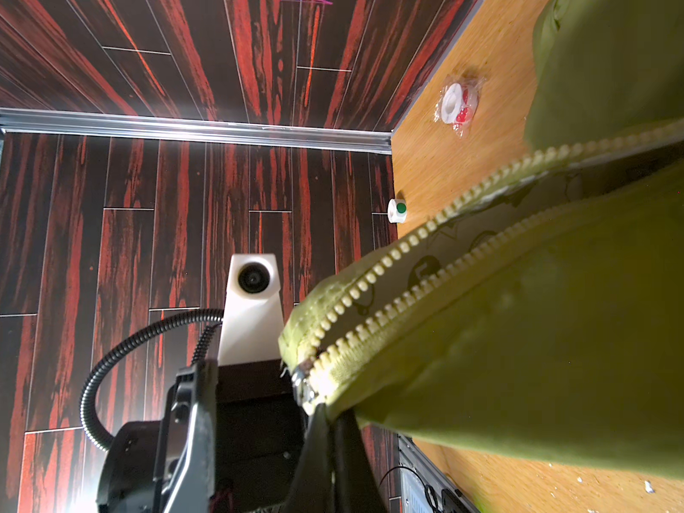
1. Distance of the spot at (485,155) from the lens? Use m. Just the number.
0.428
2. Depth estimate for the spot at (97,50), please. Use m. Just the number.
0.485
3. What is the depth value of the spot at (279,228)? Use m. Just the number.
0.754
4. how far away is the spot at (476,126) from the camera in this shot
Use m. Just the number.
0.446
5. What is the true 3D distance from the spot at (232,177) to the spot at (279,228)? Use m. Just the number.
0.178
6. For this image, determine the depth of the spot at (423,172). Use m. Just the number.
0.609
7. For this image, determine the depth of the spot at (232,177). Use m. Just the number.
0.745
